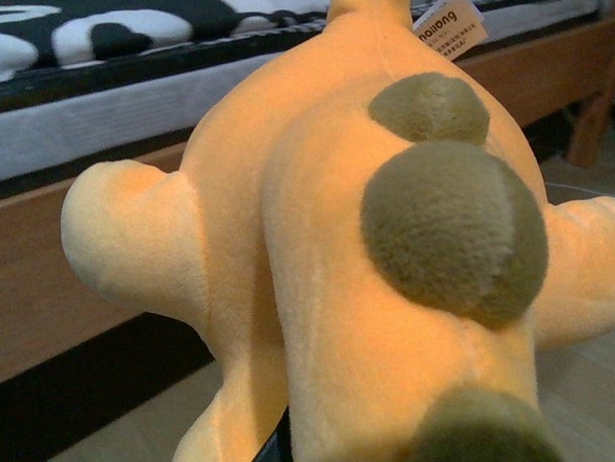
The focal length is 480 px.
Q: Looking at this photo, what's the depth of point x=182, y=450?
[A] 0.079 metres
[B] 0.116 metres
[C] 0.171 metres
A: B
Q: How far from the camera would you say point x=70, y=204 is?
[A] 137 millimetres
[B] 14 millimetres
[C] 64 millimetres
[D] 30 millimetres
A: A
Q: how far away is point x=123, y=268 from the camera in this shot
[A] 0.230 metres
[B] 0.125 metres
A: B
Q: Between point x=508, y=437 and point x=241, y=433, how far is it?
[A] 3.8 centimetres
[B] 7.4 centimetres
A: B
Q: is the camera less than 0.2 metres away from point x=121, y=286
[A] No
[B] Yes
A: B
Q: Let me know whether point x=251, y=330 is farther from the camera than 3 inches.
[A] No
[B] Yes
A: B
